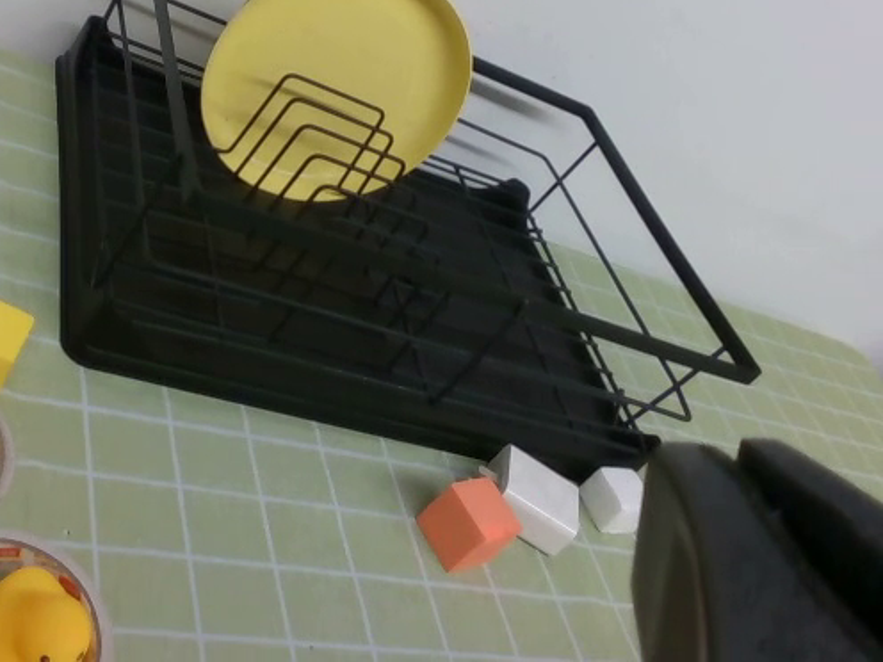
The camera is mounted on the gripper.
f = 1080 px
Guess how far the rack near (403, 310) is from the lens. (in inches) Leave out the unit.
28.1
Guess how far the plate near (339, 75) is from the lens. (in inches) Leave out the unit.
29.7
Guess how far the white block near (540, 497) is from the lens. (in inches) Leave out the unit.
25.3
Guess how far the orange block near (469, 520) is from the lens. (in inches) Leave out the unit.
23.2
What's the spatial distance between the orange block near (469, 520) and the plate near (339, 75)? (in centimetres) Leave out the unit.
32.3
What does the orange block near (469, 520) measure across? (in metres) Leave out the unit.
0.049
